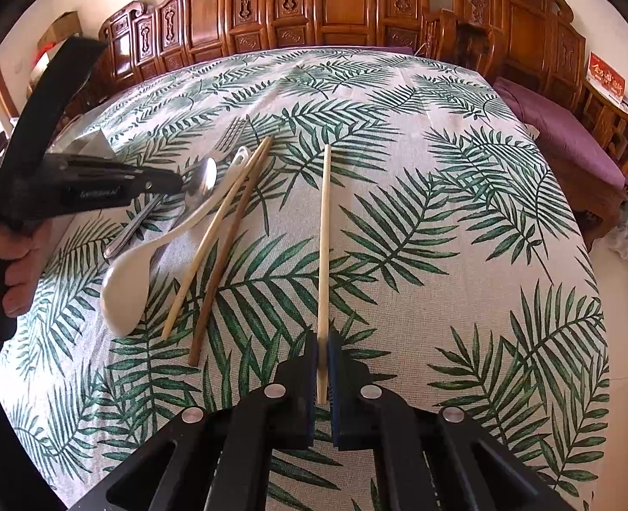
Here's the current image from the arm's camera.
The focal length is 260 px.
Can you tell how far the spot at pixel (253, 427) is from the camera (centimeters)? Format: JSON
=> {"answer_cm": 6.0}
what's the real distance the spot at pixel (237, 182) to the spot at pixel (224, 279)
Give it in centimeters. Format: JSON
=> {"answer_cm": 8.3}
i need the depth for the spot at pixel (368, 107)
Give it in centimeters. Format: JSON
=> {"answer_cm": 26.2}
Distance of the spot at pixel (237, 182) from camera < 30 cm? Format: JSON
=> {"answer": true}
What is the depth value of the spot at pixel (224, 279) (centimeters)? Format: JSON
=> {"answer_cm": 15.5}
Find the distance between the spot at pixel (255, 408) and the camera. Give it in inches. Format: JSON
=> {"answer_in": 2.7}
